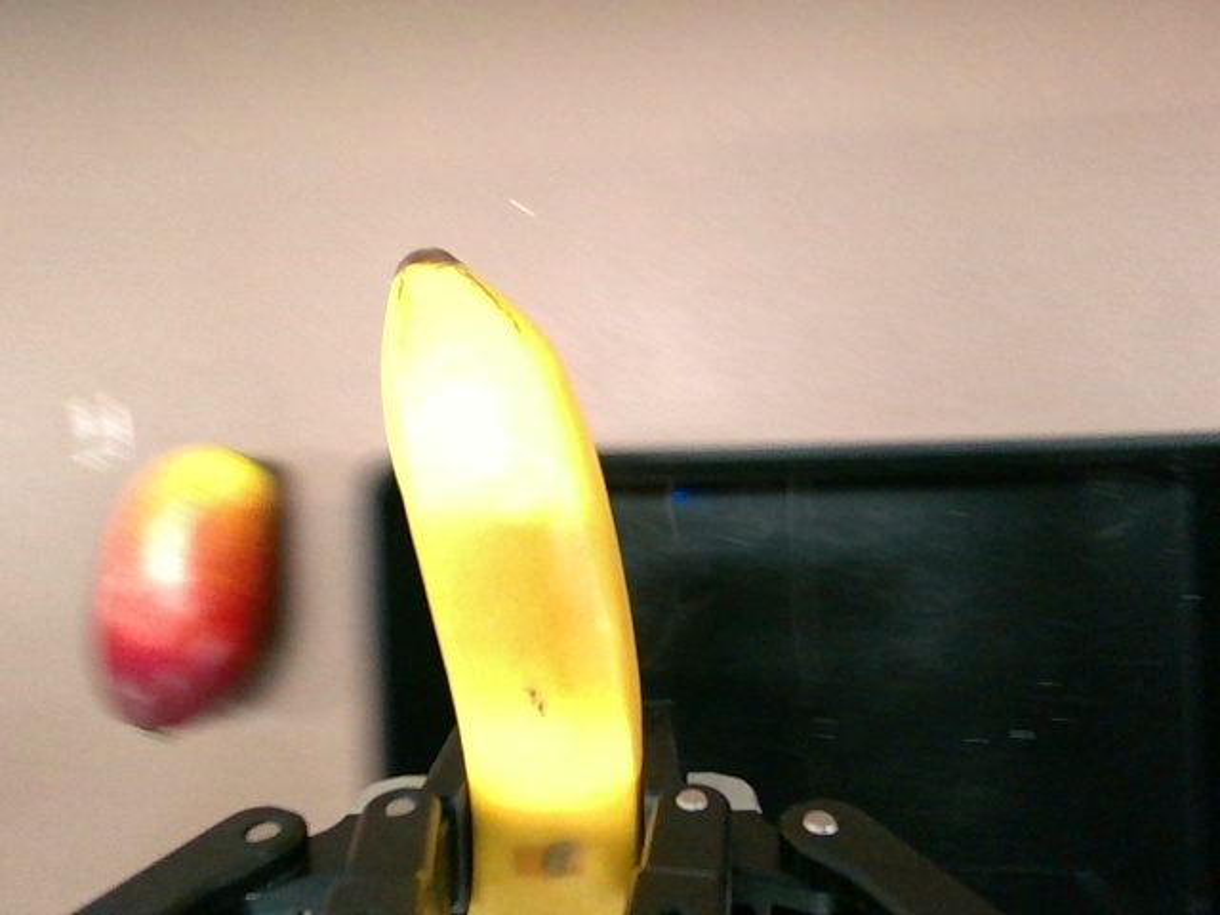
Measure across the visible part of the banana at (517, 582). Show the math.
Real span ≈ 3.1 cm
Edges: (430, 598), (619, 565)
Span in the image = sqrt((619 - 430)^2 + (598 - 565)^2) = 192 px
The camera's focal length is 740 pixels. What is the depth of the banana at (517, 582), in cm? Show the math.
Depth = focal length * real span / span in the image = 740 * 3.1 / 192 = 11.9 cm
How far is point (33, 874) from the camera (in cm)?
35.3
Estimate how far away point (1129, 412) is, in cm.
30.4
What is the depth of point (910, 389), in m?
0.31
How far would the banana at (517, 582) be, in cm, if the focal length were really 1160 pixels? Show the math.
Depth = focal length * real span / span in the image = 1160 * 3.1 / 192 = 18.7 cm
